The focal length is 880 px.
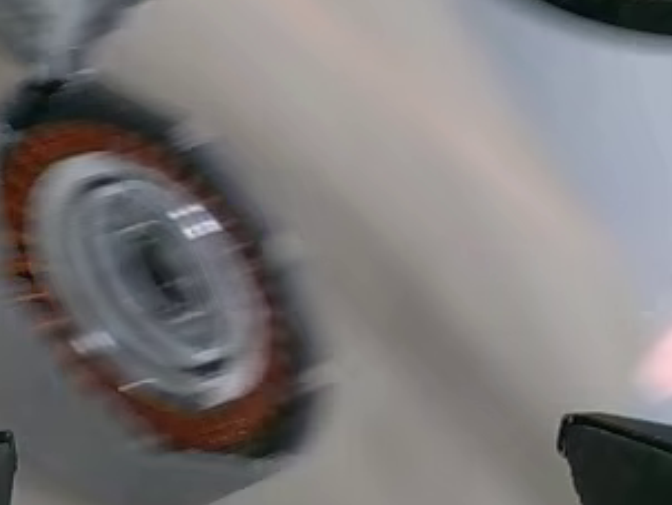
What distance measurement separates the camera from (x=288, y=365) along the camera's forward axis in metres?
0.195

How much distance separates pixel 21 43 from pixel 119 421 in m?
0.075

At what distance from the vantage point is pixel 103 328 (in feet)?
0.498

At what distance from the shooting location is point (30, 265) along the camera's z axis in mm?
143

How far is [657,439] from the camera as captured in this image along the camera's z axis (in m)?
0.093

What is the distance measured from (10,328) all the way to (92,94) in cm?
6.2

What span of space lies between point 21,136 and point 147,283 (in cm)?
3.7

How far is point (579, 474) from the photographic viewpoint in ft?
0.355

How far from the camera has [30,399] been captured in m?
0.141

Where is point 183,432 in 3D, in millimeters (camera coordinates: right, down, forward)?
(-27, 33, 156)

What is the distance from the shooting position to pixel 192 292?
17.9cm

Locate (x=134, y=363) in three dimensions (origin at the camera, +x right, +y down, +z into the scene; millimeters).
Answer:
(-36, 20, 155)

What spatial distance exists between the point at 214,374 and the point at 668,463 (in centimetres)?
10.0

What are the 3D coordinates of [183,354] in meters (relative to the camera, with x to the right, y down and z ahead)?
(-0.029, 0.020, 0.168)

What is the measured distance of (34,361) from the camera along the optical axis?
5.47 inches

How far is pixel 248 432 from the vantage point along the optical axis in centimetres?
17.1
